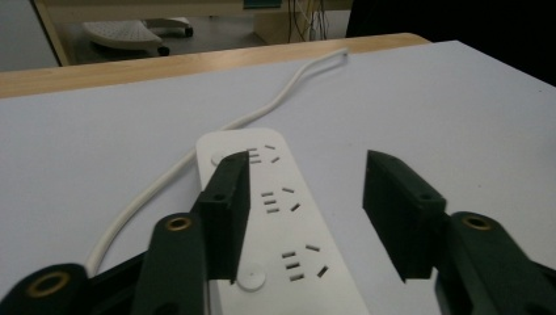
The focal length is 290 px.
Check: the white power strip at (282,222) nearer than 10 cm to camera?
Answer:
No.
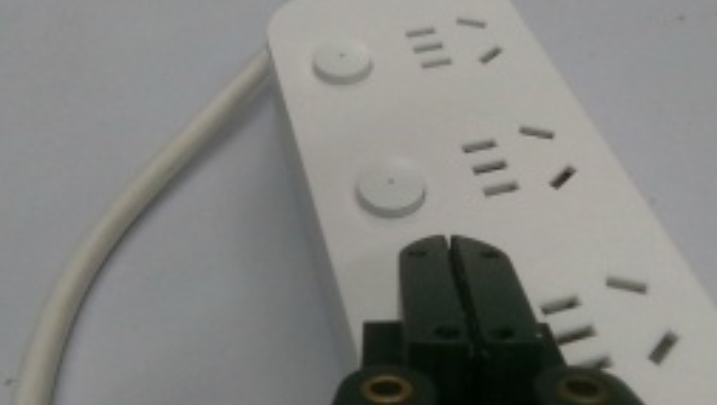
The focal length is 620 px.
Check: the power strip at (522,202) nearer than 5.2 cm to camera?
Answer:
No.
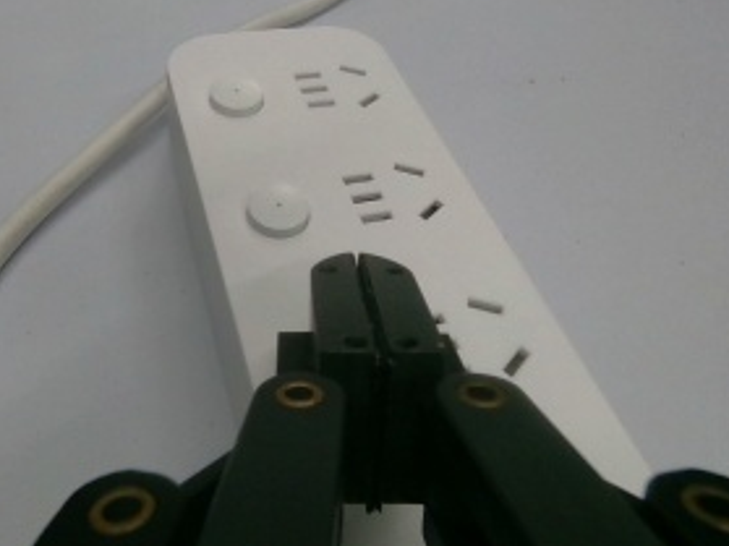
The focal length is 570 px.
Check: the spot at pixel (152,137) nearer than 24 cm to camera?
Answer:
Yes.
